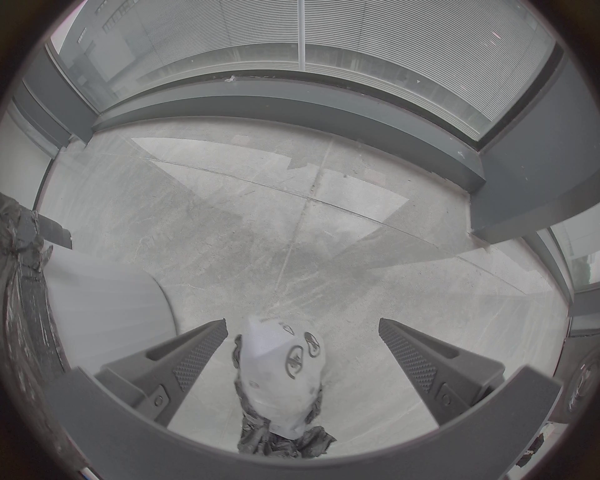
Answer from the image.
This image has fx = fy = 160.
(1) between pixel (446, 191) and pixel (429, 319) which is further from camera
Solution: Pixel (446, 191) is the farther one.
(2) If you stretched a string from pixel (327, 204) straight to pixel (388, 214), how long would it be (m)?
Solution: 0.082 m or so.
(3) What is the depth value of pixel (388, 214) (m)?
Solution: About 0.196 m.
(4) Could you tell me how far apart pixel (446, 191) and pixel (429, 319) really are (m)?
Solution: 0.199 m or so.
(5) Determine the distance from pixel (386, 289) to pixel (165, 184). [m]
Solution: Close to 0.367 m.
